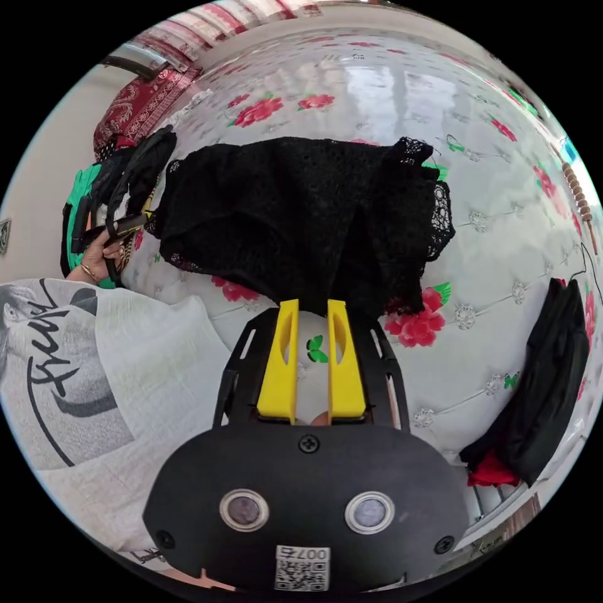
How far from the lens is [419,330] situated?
0.205 meters

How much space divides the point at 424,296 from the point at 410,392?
0.135 metres

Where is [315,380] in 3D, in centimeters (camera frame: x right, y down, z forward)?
(1.8, 10.5, 25.0)

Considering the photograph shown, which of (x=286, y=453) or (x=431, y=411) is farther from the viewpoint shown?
(x=431, y=411)

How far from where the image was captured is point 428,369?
199mm

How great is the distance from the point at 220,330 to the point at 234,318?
1.60 inches

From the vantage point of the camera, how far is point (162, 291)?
37.7 cm

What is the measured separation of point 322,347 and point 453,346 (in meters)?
0.188

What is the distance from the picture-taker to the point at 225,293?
303mm

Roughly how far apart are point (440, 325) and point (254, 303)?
28.0cm

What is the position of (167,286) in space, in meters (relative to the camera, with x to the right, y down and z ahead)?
(-0.343, -0.058, 0.367)

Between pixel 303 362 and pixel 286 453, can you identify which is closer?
pixel 286 453

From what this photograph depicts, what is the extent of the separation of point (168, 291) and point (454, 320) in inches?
22.67

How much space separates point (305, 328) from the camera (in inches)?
10.07

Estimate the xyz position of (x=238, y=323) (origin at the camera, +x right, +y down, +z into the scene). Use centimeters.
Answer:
(-11.2, 2.3, 29.3)

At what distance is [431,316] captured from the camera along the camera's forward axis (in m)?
0.200

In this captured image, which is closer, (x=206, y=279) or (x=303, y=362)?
(x=303, y=362)

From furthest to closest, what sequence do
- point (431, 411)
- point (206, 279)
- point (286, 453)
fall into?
point (206, 279)
point (431, 411)
point (286, 453)

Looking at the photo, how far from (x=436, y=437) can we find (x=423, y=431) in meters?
0.033

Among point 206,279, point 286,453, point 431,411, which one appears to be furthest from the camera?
point 206,279

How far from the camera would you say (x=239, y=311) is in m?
0.292

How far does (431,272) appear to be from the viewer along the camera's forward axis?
198 mm

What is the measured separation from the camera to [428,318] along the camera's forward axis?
0.201m
